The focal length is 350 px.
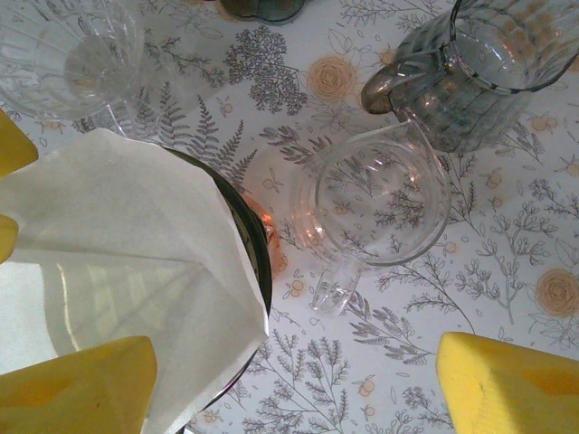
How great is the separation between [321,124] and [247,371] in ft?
0.70

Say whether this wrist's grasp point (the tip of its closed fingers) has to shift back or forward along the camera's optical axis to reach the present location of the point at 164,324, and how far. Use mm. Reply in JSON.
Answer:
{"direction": "forward", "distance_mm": 40}

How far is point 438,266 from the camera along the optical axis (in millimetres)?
292

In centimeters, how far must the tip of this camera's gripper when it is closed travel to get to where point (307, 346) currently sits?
21.0

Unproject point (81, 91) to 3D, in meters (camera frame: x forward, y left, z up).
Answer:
(0.302, 0.181, 0.108)

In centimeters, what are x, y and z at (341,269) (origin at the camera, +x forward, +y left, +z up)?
(29.3, -4.1, -4.4)

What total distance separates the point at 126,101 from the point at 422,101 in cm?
24.1

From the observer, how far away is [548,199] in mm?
294

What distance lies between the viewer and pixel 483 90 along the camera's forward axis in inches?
8.33

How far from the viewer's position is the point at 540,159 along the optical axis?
295mm

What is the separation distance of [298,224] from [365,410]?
0.531 ft

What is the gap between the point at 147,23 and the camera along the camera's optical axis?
0.30 metres

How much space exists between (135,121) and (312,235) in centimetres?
18.0

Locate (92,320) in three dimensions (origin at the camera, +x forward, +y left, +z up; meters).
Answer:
(0.136, 0.078, -0.040)

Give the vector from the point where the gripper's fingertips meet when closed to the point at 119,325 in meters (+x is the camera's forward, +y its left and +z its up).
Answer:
(0.042, 0.068, -0.007)

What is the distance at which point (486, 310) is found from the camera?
0.29 m

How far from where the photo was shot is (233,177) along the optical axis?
0.30 metres

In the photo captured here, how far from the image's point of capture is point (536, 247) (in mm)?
292

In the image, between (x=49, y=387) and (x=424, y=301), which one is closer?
(x=49, y=387)

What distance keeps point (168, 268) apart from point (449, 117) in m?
0.21

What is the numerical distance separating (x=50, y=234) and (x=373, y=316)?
0.24 metres

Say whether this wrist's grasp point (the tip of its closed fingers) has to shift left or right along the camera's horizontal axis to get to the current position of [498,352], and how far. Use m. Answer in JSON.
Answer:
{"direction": "right", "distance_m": 0.044}

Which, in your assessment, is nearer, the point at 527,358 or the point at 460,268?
the point at 527,358

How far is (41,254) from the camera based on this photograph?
131 millimetres
